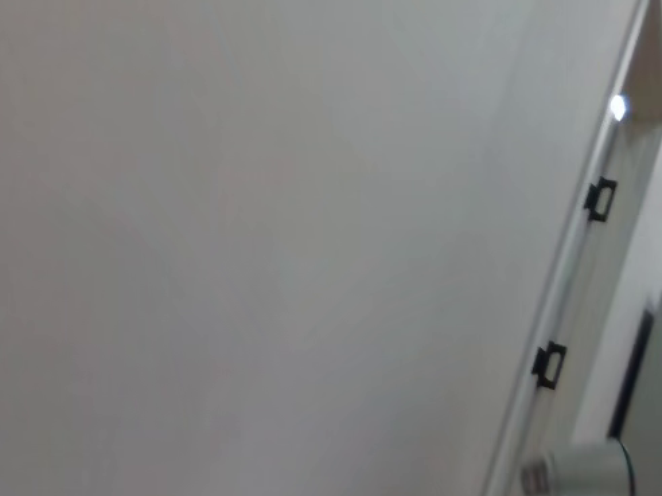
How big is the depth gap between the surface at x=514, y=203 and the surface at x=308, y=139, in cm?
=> 54.6
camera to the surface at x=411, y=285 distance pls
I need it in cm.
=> 86.3
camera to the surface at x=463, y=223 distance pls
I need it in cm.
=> 97.3
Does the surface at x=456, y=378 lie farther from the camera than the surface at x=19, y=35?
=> yep
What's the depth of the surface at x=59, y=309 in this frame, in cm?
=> 41.2
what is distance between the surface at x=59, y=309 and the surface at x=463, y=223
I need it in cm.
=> 63.6
